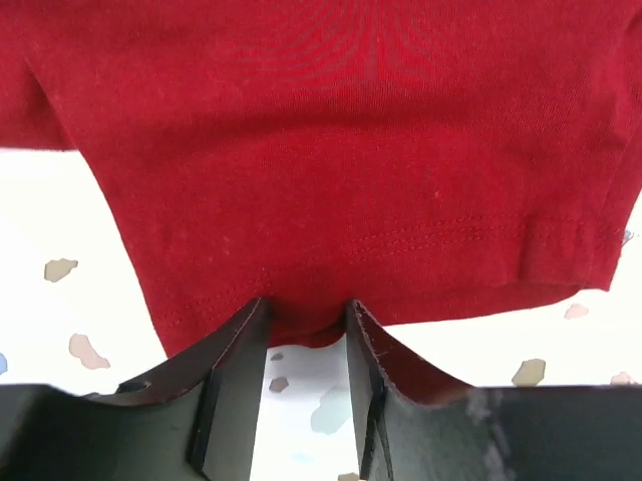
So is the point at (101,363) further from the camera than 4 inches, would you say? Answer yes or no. Yes
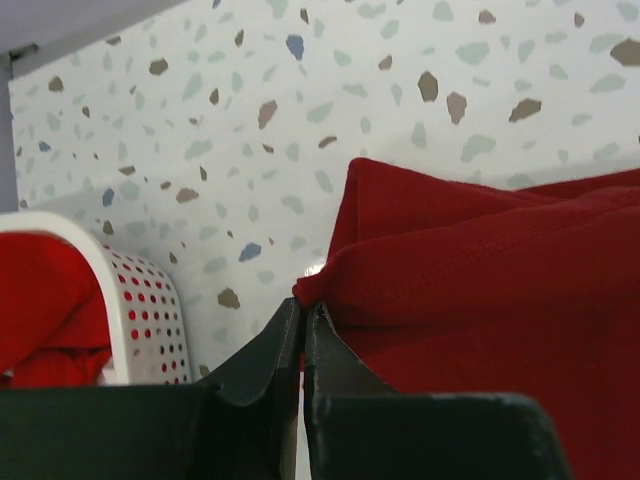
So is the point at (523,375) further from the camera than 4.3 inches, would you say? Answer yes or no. Yes
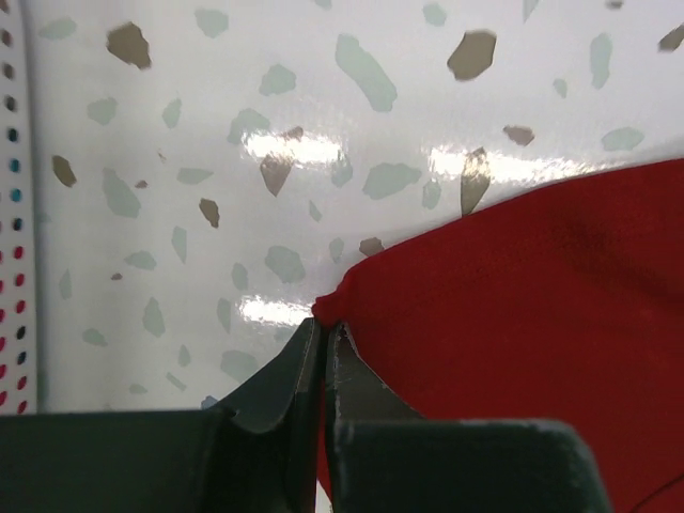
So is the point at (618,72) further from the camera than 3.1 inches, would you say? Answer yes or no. Yes
